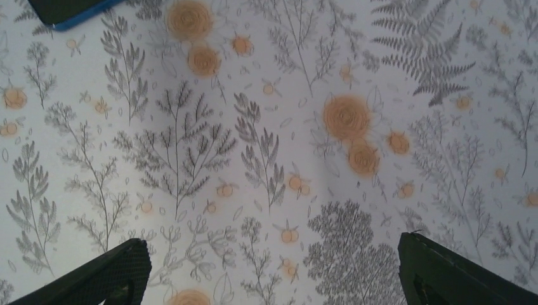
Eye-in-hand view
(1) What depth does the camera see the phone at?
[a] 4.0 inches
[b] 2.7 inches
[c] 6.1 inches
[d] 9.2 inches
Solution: d
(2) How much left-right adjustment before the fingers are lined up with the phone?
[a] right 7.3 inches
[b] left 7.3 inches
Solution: b
